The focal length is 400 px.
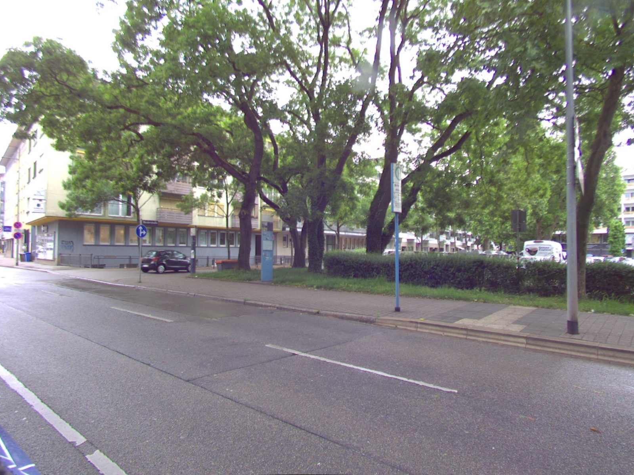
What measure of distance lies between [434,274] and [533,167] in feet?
45.2

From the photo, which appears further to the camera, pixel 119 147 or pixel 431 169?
pixel 119 147

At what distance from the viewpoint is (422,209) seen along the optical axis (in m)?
21.7

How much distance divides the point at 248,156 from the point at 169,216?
57.6ft

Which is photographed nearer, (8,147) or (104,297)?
(104,297)

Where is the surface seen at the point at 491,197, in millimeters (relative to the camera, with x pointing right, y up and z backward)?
(11237, 2495, -25732)

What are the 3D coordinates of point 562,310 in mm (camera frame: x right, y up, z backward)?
(5552, -1622, -9096)

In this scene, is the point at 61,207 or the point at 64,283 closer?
the point at 64,283

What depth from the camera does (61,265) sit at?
31.5 metres

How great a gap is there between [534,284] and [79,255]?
110ft

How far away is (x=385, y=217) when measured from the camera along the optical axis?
70.6 ft

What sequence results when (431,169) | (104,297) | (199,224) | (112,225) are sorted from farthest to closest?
(199,224), (112,225), (431,169), (104,297)

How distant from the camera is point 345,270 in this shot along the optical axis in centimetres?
1744

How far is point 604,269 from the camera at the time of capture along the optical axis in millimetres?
11377

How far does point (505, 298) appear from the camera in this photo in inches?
441

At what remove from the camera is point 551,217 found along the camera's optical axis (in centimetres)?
5108

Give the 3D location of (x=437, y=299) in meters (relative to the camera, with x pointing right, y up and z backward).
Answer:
(3.37, -1.69, -11.14)

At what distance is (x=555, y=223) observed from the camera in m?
54.0

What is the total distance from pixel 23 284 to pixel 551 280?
20853 mm

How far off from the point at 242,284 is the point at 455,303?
9221 mm

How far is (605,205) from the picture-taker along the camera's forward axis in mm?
49675

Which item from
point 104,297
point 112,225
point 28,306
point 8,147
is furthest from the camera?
point 8,147

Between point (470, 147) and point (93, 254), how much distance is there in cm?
3116
